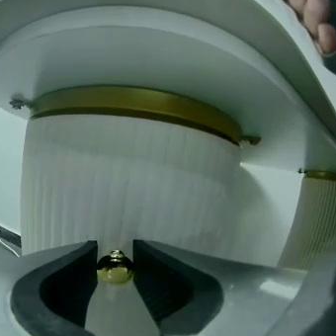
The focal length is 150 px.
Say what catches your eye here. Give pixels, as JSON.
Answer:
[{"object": "drawer", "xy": [129, 184]}, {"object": "brass band", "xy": [136, 104]}, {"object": "small brass knob", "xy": [115, 269]}]

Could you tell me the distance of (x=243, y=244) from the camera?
2.461 feet

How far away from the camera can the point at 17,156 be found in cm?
58.0

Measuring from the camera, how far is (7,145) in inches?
22.22

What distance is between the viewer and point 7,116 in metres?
0.555

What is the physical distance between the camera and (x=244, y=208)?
28.97 inches

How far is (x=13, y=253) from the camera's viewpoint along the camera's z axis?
1.644ft
